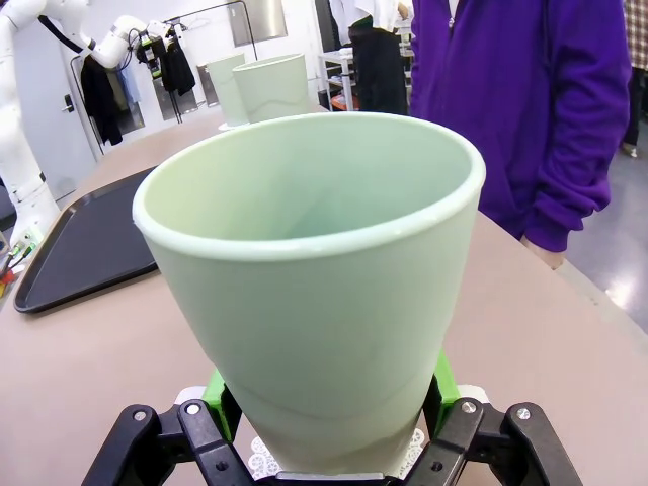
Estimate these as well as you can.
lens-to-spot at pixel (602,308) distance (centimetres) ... 126.5
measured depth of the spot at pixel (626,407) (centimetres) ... 15.4
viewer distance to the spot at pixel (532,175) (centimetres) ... 47.3
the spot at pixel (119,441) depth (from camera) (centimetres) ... 7.6
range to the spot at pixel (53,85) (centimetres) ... 261.6
